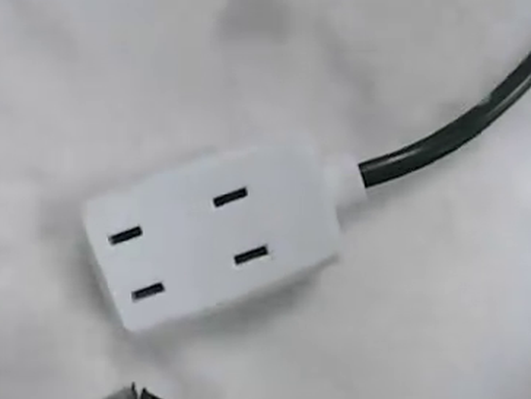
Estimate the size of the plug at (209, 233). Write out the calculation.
Physical size: about 5.5 cm
Endpoints: (98, 271), (333, 192)
Apparent size = sqrt((333 - 98)^2 + (271 - 192)^2) = 248 px
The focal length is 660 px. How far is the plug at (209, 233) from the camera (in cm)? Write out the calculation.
Depth = focal length * physical size / apparent size = 660 * 5.5 / 248 = 14.6 cm
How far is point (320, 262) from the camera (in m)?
0.148
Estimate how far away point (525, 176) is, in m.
0.143
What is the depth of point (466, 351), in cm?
15.6
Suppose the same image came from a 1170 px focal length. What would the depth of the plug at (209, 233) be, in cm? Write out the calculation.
Depth = focal length * physical size / apparent size = 1170 * 5.5 / 248 = 25.9 cm
